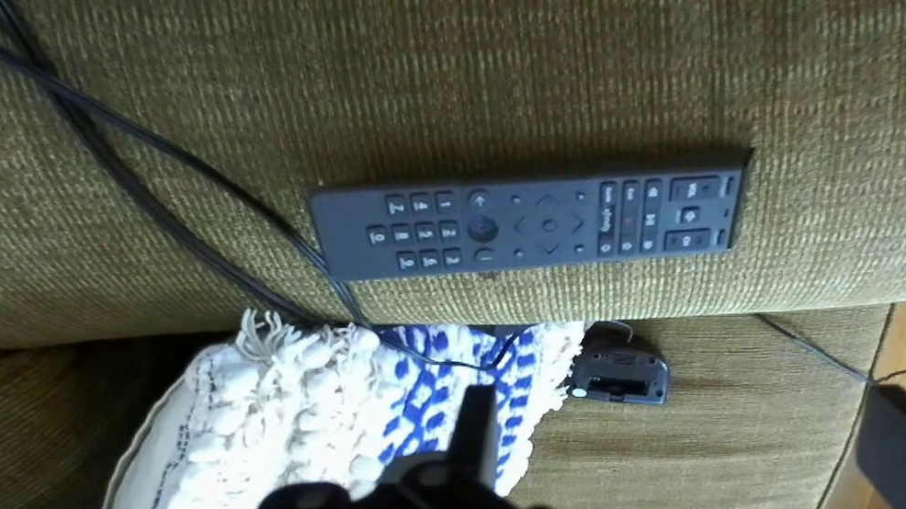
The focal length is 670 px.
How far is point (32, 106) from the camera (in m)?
0.258
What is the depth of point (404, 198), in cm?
25.9
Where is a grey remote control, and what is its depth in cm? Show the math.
Position in the image: (434, 228)
Edges: (320, 238), (739, 200)
Size in the image = √((739 − 320)² + (238 − 200)²) = 421 px
Physical size ≈ 16.9 cm
Depth = focal length × physical size ÷ size in the image = 670 × 16.9 ÷ 421 = 26.9 cm
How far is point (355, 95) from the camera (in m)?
0.263
